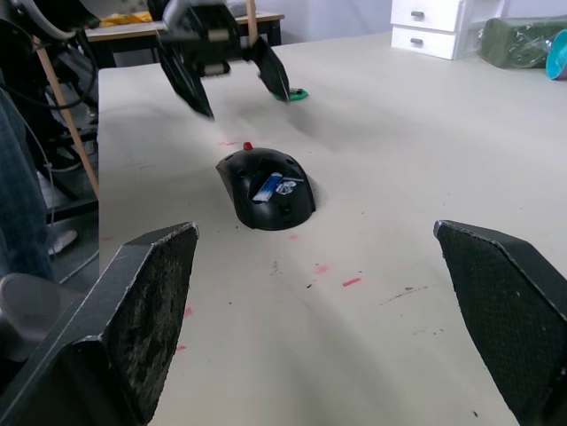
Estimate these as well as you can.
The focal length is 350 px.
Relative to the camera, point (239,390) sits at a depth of 6.1 in.
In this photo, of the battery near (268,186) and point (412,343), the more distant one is the battery near (268,186).
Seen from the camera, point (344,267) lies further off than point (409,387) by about 2.6 in.
